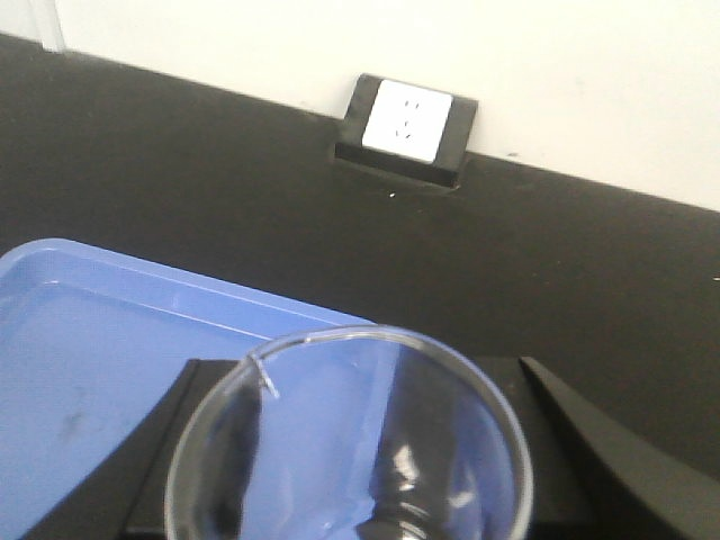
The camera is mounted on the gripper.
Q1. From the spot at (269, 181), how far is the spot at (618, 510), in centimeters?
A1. 56.3 centimeters

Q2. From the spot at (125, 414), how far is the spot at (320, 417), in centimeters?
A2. 32.8 centimeters

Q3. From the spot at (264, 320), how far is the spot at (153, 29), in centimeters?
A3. 47.7 centimeters

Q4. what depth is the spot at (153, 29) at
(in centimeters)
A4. 72.0 centimeters

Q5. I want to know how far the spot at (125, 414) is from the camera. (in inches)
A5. 15.4 inches

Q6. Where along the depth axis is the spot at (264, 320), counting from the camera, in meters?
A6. 0.442 meters

